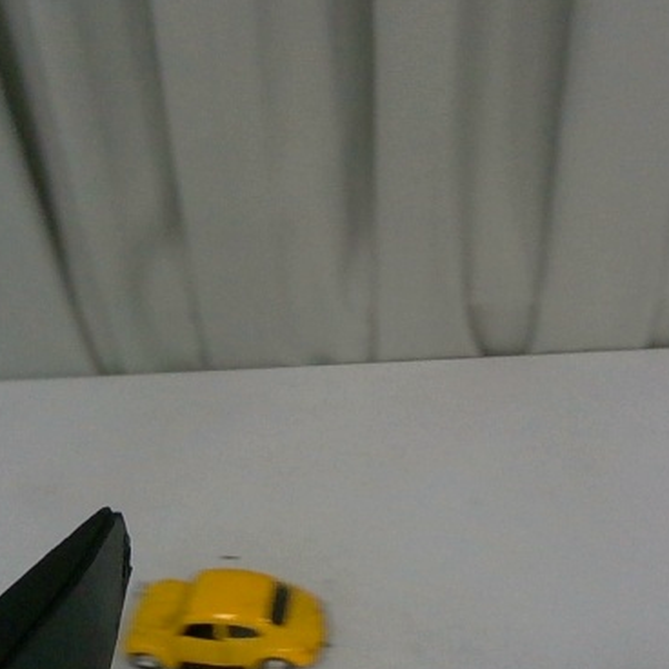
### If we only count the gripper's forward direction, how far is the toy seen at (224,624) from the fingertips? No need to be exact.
I'd say 16 cm.

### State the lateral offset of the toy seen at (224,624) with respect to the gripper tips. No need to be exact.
6 cm left, roughly.

